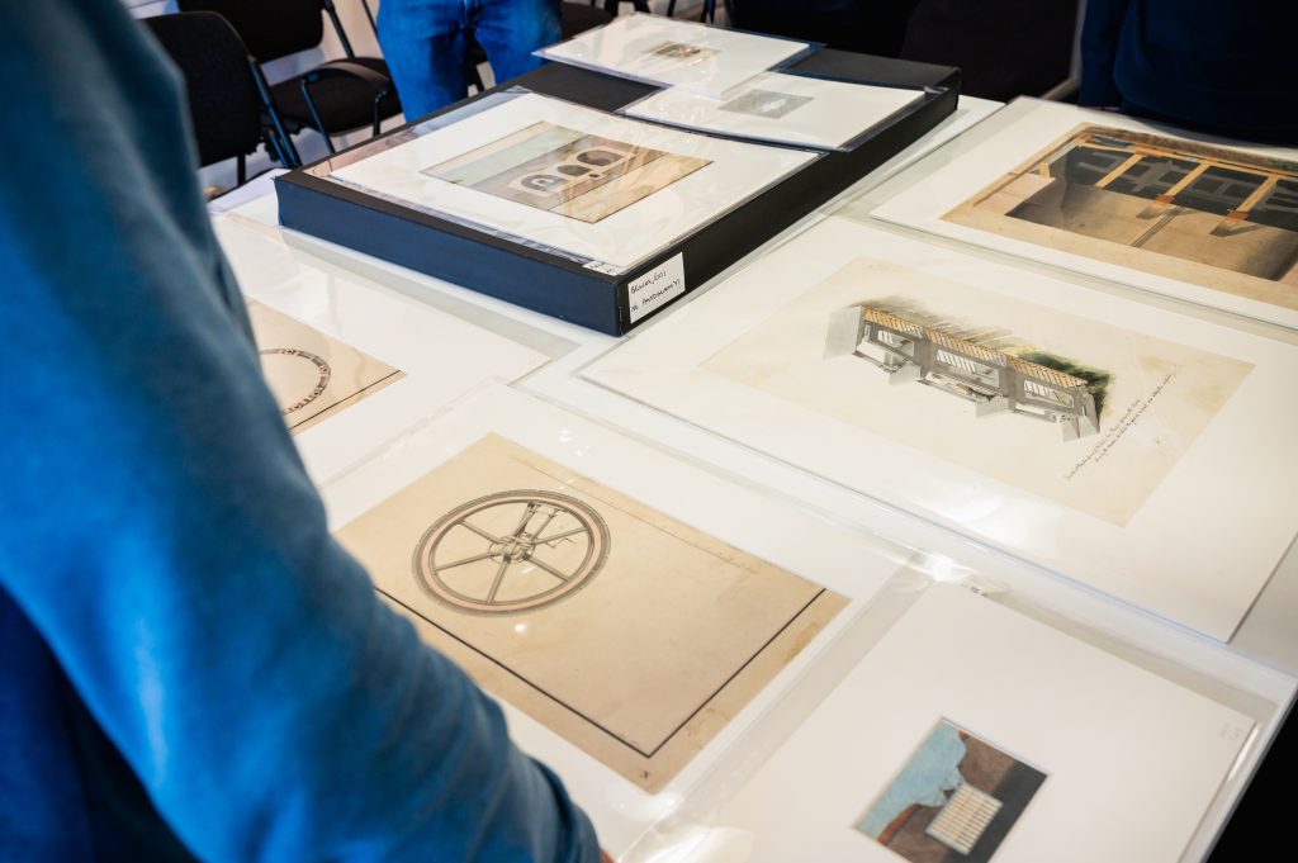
(1) what depth is point (857,317) at
[cm] A rough figure will do. Answer in JSON.
Solution: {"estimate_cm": 158}
(2) what depth is the clear plastic sleeve located at (562,178) at
[cm] A rough figure will do. Answer in JSON.
Solution: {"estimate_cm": 176}
(3) what depth is the black portfolio box located at (644,278) at
[cm] A rough figure will do. Answer in JSON.
Solution: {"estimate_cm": 160}
(4) what depth is point (393,254) at
[cm] A rough figure will do. Answer in JSON.
Solution: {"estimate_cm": 175}
(5) what depth is point (170,596) at
[cm] A rough figure will do. Answer in JSON.
Solution: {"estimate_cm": 88}
(6) what depth is the aged paper located at (990,383) at
[cm] A rough figure will do. Answer in JSON.
Solution: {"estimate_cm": 150}
